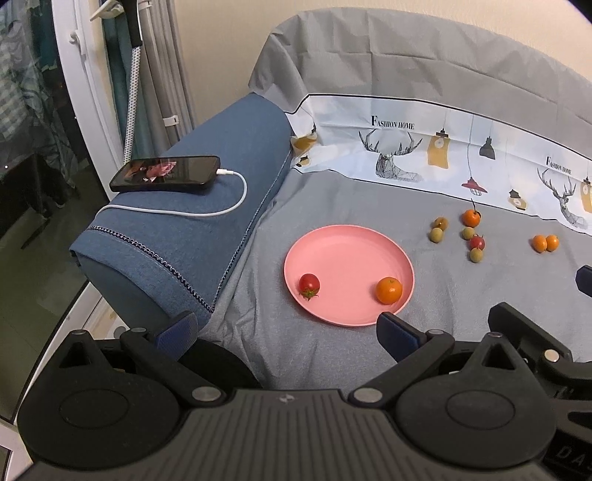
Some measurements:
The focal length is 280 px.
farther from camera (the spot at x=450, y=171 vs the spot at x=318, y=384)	spot at x=450, y=171
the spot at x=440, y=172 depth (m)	0.631
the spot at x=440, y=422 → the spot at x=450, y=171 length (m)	0.748
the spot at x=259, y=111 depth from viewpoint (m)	0.590
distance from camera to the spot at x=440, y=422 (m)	0.045
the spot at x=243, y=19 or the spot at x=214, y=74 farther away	spot at x=214, y=74
